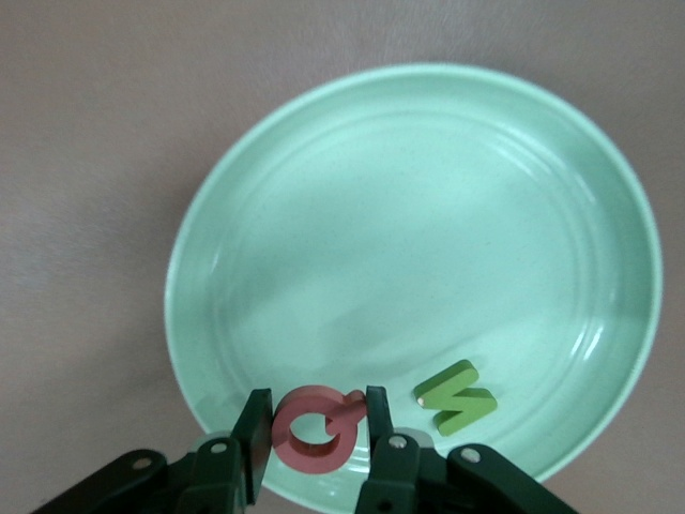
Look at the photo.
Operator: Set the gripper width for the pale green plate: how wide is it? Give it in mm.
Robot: Close to 185 millimetres.
